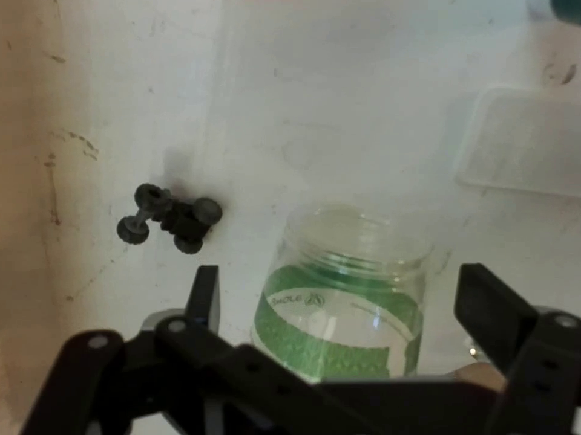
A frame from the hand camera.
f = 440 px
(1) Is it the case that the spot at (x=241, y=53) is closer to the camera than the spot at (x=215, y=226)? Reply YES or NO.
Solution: YES
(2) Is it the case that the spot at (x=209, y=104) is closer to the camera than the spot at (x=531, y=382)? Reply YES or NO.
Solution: NO
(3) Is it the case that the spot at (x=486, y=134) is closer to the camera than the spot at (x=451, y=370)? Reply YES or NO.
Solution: YES
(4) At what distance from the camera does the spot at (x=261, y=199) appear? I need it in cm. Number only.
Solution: 18.7
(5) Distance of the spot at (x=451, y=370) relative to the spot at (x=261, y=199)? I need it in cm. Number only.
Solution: 13.5
